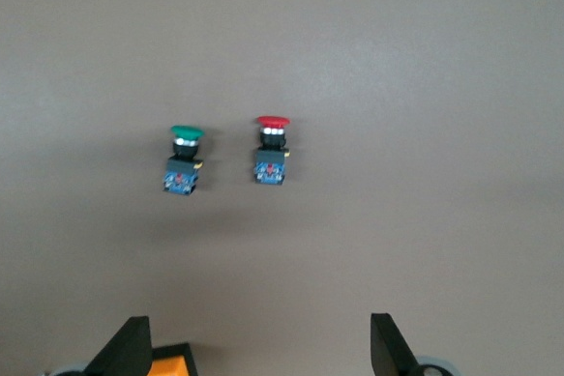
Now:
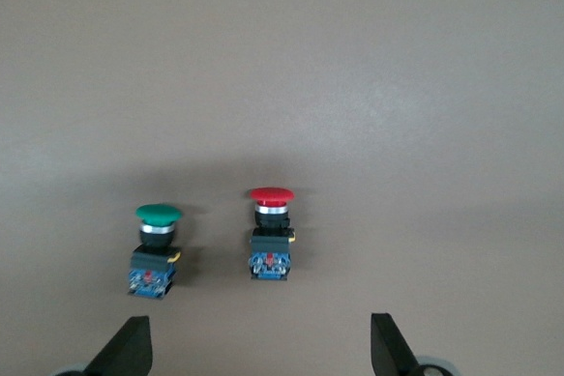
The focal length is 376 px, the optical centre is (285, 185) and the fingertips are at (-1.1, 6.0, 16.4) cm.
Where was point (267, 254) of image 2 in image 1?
[268, 164]
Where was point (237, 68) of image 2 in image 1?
[250, 21]
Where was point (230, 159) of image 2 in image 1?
[242, 92]
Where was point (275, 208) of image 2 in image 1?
[275, 129]
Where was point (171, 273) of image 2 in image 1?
[196, 177]
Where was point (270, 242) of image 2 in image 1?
[271, 155]
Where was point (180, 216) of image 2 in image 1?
[203, 134]
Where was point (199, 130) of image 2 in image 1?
[219, 68]
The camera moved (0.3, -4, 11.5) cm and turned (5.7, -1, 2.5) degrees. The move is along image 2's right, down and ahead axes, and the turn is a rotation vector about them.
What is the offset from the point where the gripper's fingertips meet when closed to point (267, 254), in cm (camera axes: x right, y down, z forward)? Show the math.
In image 1: (268, 164)
Lens distortion: small
With the camera's turn undone = (268, 164) rotated by (-5.7, 1, -2.5) degrees = (274, 202)
Shift in y = 202 - 254 = -52 px
Pixels from centre = 202 - 185 = 17 px
Depth = (focal length · move down - pixels from centre · move ahead) / shift = (376 · (-4) - 17 · 11.5) / (-52) = (-1504 - 195.5) / (-52) = -1699.5 / (-52) = 32.7 cm
Right of the camera = (x - centre x) · depth / focal length = (267 - 285) · 32.7 / 376 = -1.6 cm
Down from the camera = (y - centre y) · depth / focal length = (254 - 185) · 32.7 / 376 = 6.0 cm
Offset = (right, down, depth) - fingertips = (-1.6, 6.0, 32.7) - (-1.1, 6.0, 16.4) = (-0.5, 0.0, 16.3) cm
Would the fingertips close on that exact spot? no
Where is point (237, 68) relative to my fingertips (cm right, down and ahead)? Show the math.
In image 1: (250, 21)
Lens distortion: small, but there's too little parallax to triangulate reliably
Estimated depth ≈ 33.5 cm
Right of the camera = (x - centre x) · depth / focal length = (237 - 285) · 33.5 / 376 = -4.3 cm
Down from the camera = (y - centre y) · depth / focal length = (68 - 185) · 33.5 / 376 = -10.4 cm
Offset = (right, down, depth) - fingertips = (-4.3, -10.4, 33.5) - (-1.1, 6.0, 16.4) = (-3.2, -16.4, 17.1) cm
Would the fingertips close on that exact spot? no
